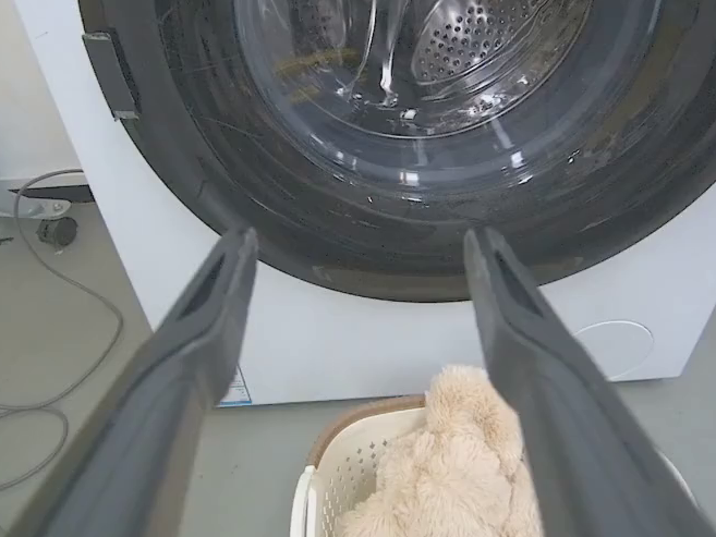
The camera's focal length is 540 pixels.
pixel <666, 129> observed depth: 39.0 cm
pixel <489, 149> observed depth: 46.3 cm
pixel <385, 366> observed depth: 61.9 cm
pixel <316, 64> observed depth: 41.8 cm
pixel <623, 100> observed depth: 40.4 cm
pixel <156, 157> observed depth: 39.9 cm
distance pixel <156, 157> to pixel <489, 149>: 27.9 cm
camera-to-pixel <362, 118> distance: 45.3 cm
